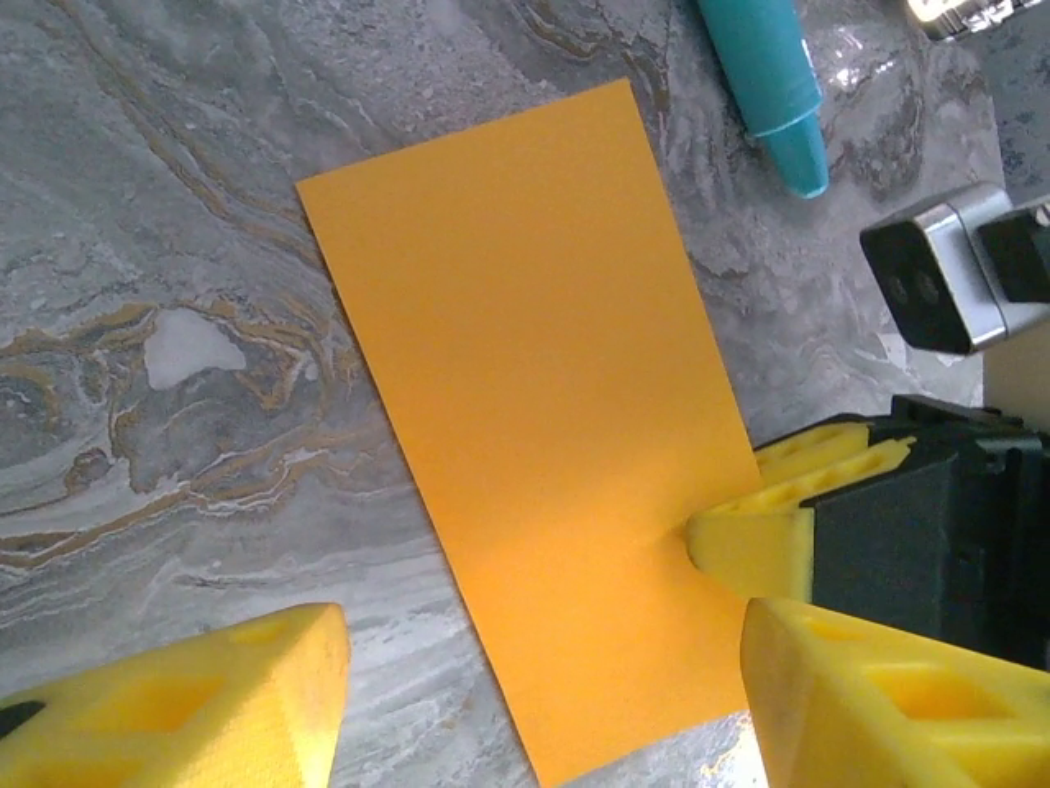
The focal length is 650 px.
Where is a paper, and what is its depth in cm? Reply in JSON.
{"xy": [509, 261], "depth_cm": 18.6}
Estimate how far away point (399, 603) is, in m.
0.181
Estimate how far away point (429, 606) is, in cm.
18.7
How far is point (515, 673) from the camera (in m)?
0.200
